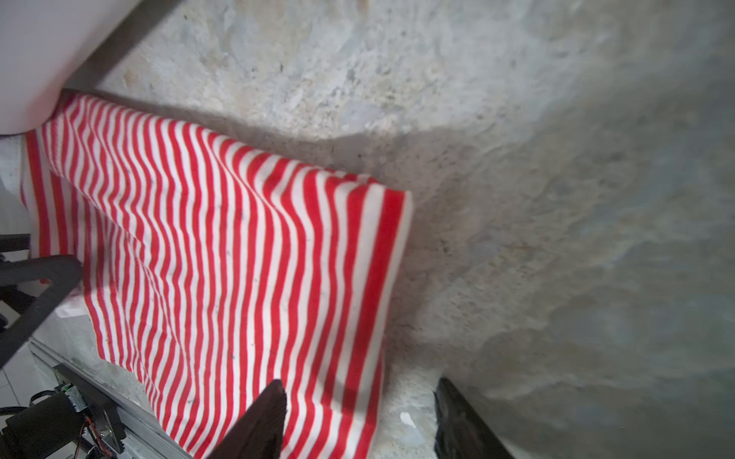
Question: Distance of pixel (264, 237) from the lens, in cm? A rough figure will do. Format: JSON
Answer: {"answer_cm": 11}

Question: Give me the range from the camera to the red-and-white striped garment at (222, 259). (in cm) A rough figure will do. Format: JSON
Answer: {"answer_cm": 13}

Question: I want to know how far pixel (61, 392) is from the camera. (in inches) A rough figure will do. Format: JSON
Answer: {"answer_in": 14}

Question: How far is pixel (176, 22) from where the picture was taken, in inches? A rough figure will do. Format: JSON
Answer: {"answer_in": 4}

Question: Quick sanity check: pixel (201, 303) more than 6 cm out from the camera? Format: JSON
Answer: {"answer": true}

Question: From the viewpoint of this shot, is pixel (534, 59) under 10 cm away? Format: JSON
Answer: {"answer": true}

